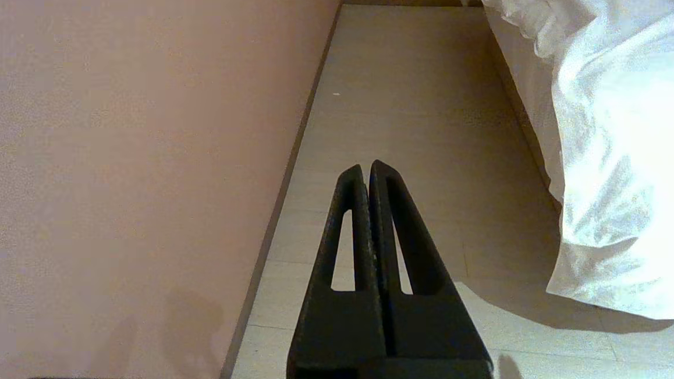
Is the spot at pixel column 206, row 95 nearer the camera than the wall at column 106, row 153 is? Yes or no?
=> No.
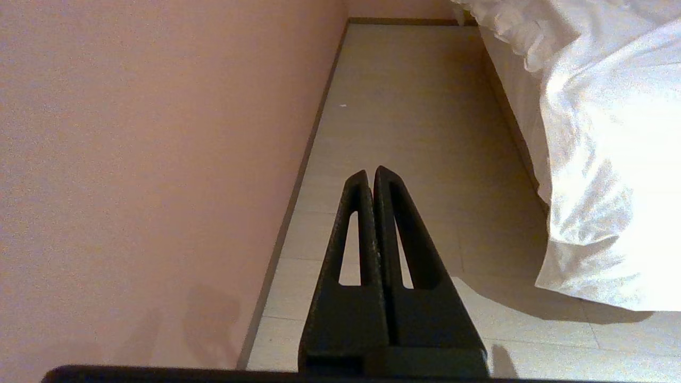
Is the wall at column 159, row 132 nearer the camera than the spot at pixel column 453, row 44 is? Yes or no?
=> Yes.
